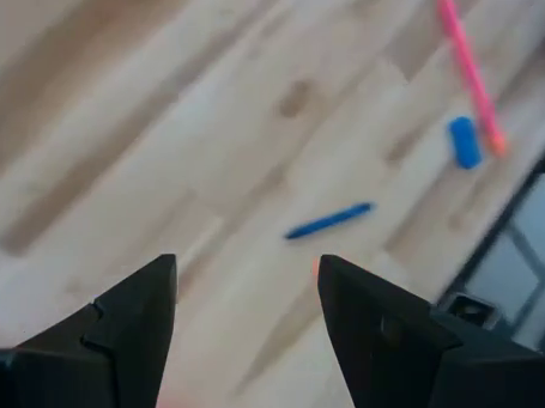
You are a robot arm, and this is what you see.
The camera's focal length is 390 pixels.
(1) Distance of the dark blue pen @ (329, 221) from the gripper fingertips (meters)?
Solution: Measured from the fingertips, the dark blue pen @ (329, 221) is 0.235 meters away.
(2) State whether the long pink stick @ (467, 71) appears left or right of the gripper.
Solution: Relative to my fingers, the long pink stick @ (467, 71) is on my right.
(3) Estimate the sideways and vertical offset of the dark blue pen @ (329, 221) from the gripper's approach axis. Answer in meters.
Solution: In gripper coordinates, pointing the fingers straight at the dark blue pen @ (329, 221) calls for a shift of 0.083 meters to the right and 0.069 meters down.
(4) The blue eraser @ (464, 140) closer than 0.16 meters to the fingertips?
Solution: no
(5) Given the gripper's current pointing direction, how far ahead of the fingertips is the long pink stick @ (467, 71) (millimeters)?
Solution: Measured along the approach axis, the fingertips are short of the long pink stick @ (467, 71) by 303 millimeters.
